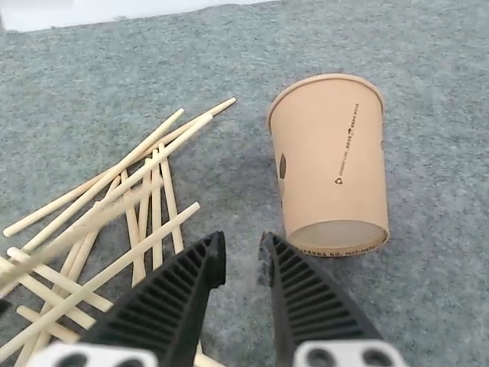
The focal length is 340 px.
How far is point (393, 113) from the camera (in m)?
0.271
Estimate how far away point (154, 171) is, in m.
0.247
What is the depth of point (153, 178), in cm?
24.3
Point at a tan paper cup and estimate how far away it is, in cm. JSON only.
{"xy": [325, 120], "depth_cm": 18.1}
